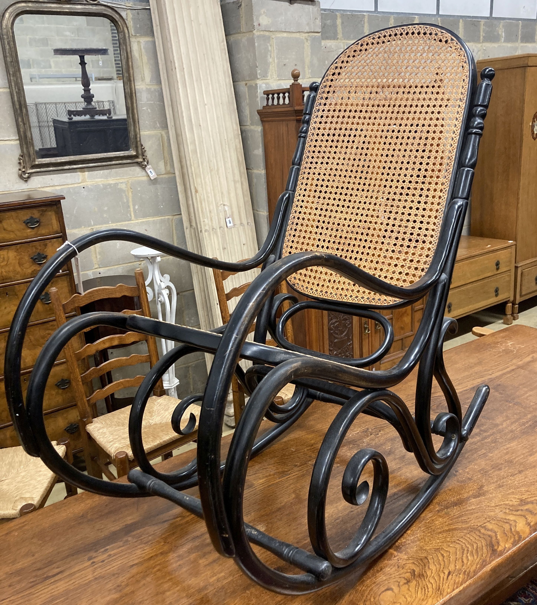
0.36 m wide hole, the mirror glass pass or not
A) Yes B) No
B
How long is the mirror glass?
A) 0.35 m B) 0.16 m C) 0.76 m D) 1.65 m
C
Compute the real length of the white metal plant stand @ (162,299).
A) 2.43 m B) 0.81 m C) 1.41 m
B
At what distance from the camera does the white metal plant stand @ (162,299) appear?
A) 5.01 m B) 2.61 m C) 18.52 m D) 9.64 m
A
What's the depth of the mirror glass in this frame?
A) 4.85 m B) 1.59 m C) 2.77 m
A
